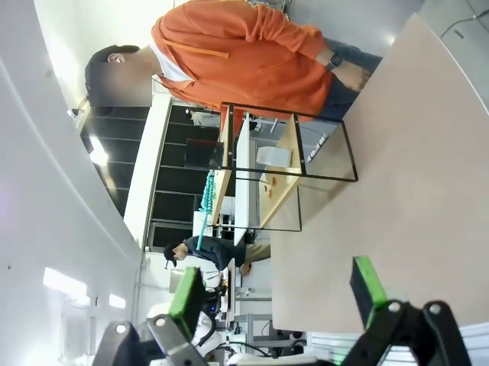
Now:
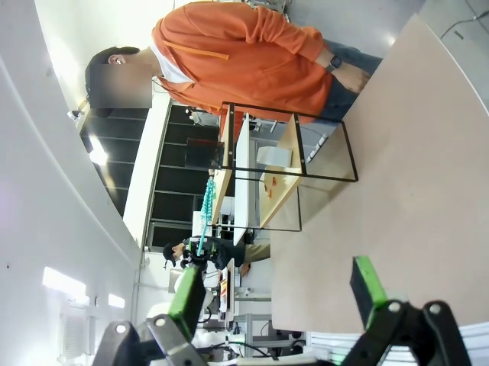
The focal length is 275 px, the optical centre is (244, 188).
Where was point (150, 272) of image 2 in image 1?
[151, 272]
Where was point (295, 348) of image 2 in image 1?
[296, 347]
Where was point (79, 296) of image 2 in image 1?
[79, 297]
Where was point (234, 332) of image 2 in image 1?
[235, 332]
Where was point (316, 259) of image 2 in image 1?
[316, 259]
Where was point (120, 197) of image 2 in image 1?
[120, 197]
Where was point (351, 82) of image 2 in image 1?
[352, 81]
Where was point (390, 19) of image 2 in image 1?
[390, 18]
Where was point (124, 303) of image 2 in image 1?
[124, 303]
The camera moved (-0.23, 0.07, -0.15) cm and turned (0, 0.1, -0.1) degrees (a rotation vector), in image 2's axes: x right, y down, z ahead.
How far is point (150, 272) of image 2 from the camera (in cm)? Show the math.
In image 1: (151, 272)
Lens distortion: too large to triangulate
Estimated depth ≈ 539.8 cm
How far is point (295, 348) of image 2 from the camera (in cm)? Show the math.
In image 1: (296, 347)
Lens distortion: too large to triangulate
Estimated depth ≈ 211.9 cm
